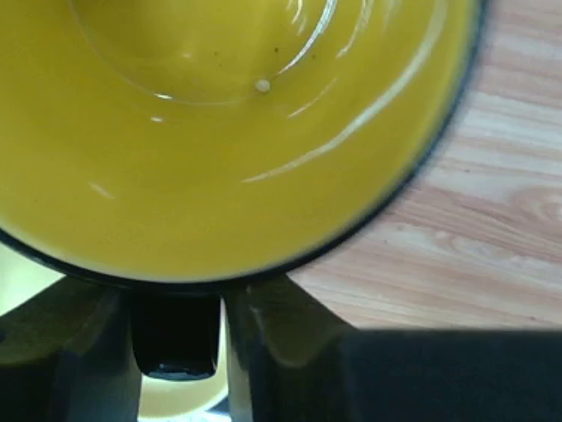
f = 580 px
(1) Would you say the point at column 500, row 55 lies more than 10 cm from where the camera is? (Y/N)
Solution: Y
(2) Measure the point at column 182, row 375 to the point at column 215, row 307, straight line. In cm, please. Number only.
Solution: 1.8
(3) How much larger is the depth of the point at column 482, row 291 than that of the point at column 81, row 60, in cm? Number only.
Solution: 7.2
